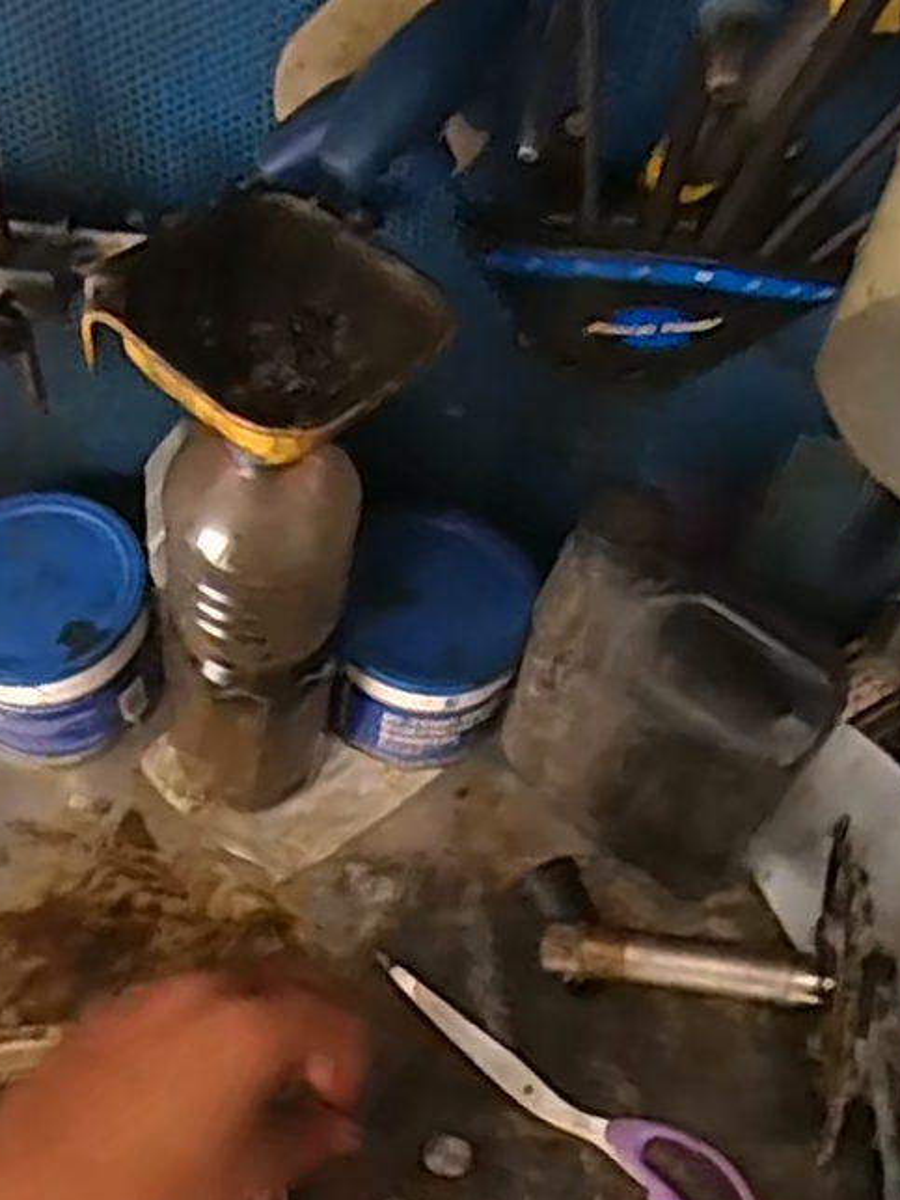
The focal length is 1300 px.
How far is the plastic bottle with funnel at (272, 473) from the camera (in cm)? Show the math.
Endpoints: (367, 231), (192, 791)
Actual span: about 24.0 cm
Apparent span = sqrt((367 - 192)^2 + (791 - 231)^2) = 587 px
Depth = focal length * actual span / apparent span = 1300 * 24.0 / 587 = 53.2 cm
